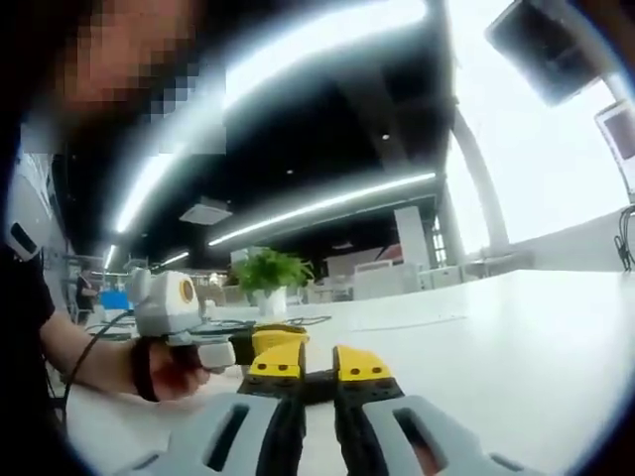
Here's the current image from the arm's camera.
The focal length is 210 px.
[request] is pixel (x=409, y=92) closer than 89 centimeters to the camera
(Y/N)
[reply] N.
[request] Find the distance between pixel (x=409, y=92) and pixel (x=479, y=163). [centimetres]
[reply] 116
[request] which is deeper pixel (x=479, y=163) or pixel (x=390, y=148)
[reply] pixel (x=390, y=148)
